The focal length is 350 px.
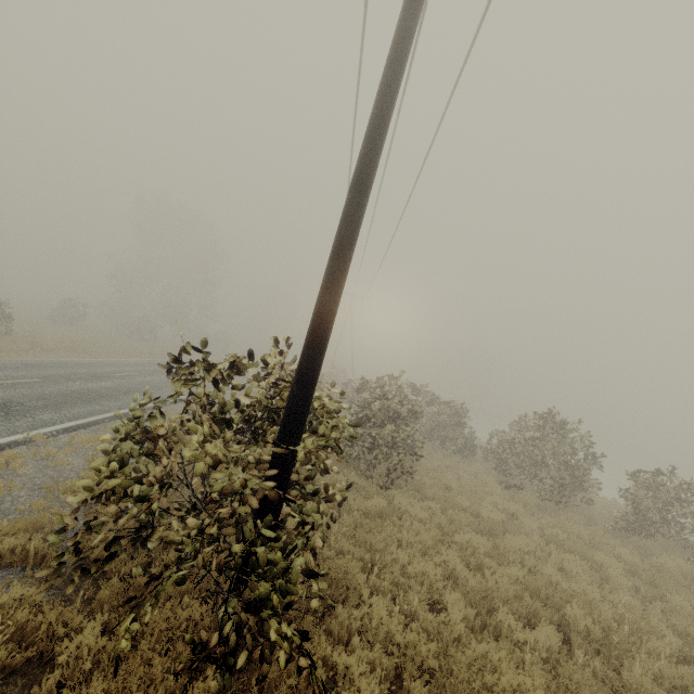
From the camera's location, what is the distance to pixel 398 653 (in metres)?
4.52

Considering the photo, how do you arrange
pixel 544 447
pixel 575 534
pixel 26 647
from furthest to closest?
1. pixel 544 447
2. pixel 575 534
3. pixel 26 647

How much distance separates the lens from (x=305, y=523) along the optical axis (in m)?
3.49

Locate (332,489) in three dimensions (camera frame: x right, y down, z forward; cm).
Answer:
(-19, 183, 445)

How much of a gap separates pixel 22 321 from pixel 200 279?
20665 millimetres

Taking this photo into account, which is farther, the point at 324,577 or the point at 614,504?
the point at 614,504

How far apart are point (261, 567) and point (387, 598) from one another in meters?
3.23

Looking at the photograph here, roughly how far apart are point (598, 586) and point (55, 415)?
47.4ft

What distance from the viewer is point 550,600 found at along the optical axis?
21.2 feet

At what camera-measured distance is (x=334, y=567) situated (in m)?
5.44

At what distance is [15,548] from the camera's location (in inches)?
178

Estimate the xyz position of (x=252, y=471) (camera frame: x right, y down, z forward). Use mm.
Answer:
(-934, 1222, 3414)

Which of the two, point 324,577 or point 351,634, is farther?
point 324,577

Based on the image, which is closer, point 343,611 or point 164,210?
point 343,611

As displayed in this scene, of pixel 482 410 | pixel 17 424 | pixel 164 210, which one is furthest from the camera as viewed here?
pixel 482 410

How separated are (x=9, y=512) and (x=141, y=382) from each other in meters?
11.9

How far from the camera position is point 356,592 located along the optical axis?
5703mm

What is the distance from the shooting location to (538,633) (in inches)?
212

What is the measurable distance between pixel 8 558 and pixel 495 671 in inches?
254

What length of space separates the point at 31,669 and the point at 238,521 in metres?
2.43

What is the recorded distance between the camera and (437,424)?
1759cm

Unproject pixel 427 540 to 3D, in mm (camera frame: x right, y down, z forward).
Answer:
(1708, 4092, 7336)
